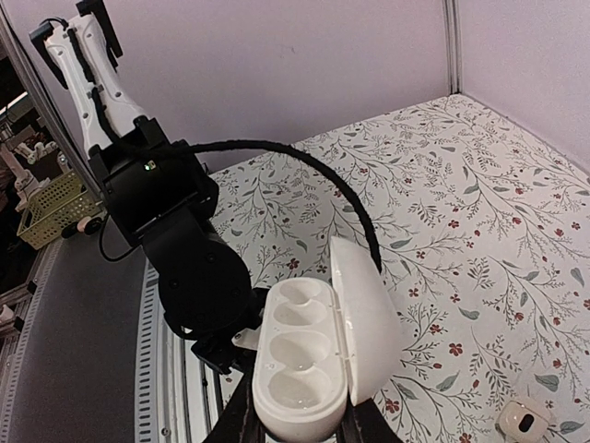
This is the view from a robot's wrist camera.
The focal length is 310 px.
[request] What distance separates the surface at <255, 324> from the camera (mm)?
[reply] 266 mm
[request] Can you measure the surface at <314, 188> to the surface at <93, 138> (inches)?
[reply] 16.4 in
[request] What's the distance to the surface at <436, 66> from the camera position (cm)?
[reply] 74.5 cm
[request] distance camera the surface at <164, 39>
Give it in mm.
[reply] 560 mm
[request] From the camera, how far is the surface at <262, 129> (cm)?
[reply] 75.3 cm
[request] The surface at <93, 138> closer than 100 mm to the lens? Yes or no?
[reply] No
